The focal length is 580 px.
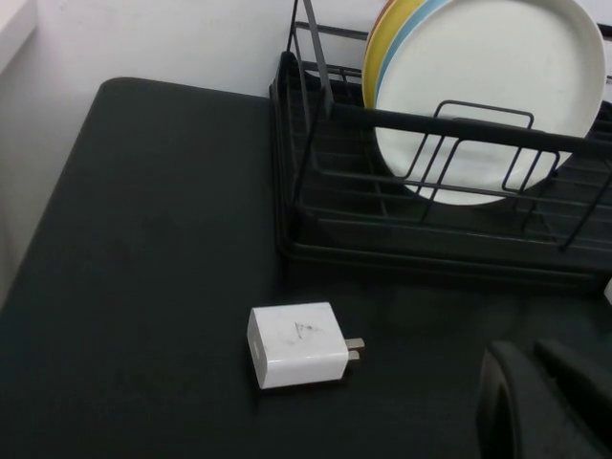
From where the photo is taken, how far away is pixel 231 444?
0.328 meters

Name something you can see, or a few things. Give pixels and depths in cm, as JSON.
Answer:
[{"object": "charger", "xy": [296, 345], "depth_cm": 35.3}]

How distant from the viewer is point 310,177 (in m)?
0.519

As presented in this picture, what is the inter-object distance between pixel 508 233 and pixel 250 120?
29.2 cm

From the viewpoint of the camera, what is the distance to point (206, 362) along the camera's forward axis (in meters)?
0.367

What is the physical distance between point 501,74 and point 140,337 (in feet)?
1.184

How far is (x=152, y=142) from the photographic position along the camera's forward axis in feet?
1.819

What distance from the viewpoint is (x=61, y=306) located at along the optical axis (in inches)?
14.97

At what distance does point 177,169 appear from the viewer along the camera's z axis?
52.7 centimetres

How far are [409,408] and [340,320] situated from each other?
81 mm

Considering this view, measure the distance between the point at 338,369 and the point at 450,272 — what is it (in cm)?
15.8

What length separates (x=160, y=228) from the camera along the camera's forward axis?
460 millimetres

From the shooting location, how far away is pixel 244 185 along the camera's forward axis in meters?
0.528

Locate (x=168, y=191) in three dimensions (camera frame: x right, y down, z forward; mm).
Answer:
(-115, -39, 499)

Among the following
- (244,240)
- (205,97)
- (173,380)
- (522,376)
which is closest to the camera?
(522,376)

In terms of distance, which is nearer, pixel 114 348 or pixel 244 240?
pixel 114 348

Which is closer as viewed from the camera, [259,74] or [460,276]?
[460,276]

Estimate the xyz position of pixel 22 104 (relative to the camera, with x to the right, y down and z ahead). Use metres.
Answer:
(-0.336, -0.160, 0.700)
